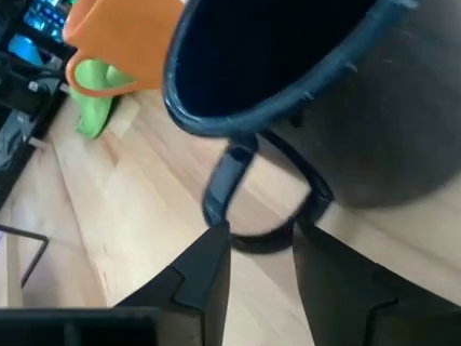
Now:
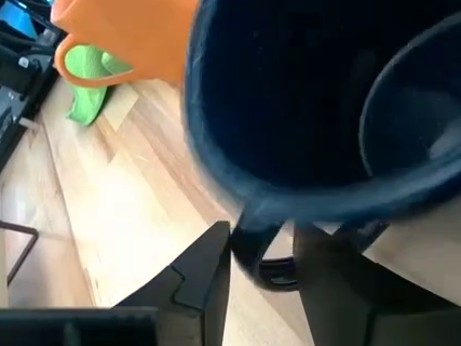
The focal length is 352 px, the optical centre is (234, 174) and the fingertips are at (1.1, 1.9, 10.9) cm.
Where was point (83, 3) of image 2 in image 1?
[92, 20]
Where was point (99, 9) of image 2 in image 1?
[107, 25]
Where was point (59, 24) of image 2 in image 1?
[71, 41]
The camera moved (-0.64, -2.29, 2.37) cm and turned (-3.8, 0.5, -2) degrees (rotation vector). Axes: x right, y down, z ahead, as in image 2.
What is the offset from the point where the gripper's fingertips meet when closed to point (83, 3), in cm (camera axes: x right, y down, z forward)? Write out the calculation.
Match in image 1: (92, 20)
Lens distortion: small
Without the rotation = (92, 20) rotated by (3.8, -0.5, 2) degrees = (90, -14)
Shift in y = -14 - 3 = -17 px
Pixels from centre = -14 - 174 = -188 px
Depth = (focal length * move down - pixels from centre * move ahead) / shift = (352 * (-2.29) - (-188) * 2.37) / (-17) = (-806.08 - (-445.56)) / (-17) = -360.52 / (-17) = 21.2 cm
Right of the camera = (x - centre x) * depth / focal length = (83 - 234) * 21.2 / 352 = -9.1 cm
Down from the camera = (y - centre y) * depth / focal length = (3 - 174) * 21.2 / 352 = -10.3 cm
Offset = (right, down, depth) - fingertips = (-9.1, -10.3, 21.2) - (1.1, 1.9, 10.9) = (-10.2, -12.2, 10.3) cm
If I closed now, would that point be between the fingertips? no
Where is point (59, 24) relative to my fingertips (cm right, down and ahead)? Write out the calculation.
Match in image 1: (71, 41)
Lens distortion: small
Without the rotation = (71, 41) rotated by (3.8, -0.5, 2) degrees = (68, 7)
Shift in y = 7 - 24 = -17 px
Pixels from centre = 7 - 174 = -167 px
Depth = (focal length * move down - pixels from centre * move ahead) / shift = (352 * (-2.29) - (-167) * 2.37) / (-17) = (-806.08 - (-395.79)) / (-17) = -410.29 / (-17) = 24.1 cm
Right of the camera ~ -12.1 cm
Down from the camera ~ -10.4 cm
Offset = (right, down, depth) - fingertips = (-12.1, -10.4, 24.1) - (1.1, 1.9, 10.9) = (-13.2, -12.3, 13.2) cm
If I closed now, would that point be between the fingertips? no
